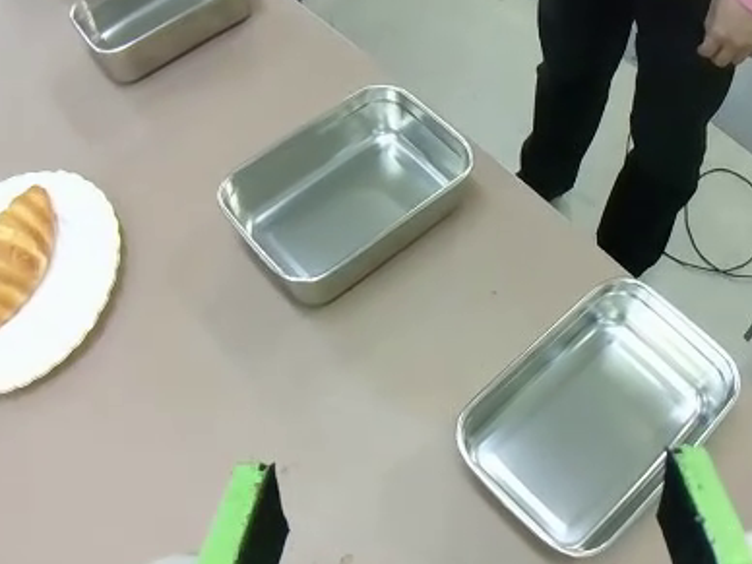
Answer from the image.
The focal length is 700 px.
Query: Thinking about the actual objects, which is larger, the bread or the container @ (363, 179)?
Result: The container.
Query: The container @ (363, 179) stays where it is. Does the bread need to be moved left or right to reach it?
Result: Right.
